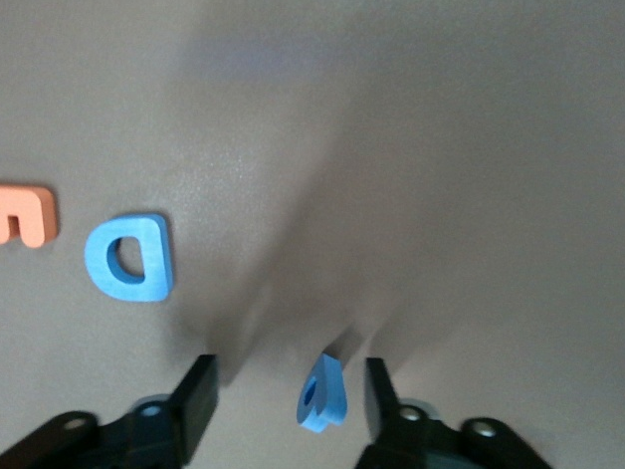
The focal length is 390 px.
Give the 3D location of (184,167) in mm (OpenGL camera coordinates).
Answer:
(-46, 24, -138)

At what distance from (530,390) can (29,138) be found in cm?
22.0

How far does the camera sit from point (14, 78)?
0.130 m

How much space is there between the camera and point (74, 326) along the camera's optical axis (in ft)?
0.499

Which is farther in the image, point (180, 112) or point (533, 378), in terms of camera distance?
point (533, 378)

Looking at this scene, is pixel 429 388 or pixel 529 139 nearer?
pixel 529 139

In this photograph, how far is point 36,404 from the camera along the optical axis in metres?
0.160

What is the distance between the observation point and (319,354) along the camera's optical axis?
15.7 centimetres

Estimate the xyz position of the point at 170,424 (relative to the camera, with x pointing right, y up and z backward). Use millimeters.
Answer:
(-40, -53, -107)

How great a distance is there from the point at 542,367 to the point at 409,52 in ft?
0.454

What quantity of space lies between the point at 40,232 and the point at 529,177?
0.583 feet

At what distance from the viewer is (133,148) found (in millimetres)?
136

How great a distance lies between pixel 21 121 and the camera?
5.24 inches

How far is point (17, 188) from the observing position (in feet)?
0.436

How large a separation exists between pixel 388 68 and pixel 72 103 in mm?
109

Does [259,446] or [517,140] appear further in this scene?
[259,446]

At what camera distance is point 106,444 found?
0.341ft
